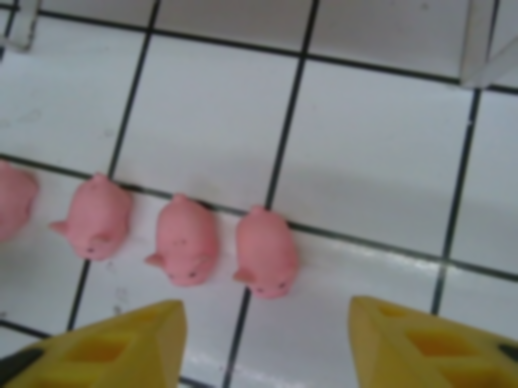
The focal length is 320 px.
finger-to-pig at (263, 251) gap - 2.6 inches
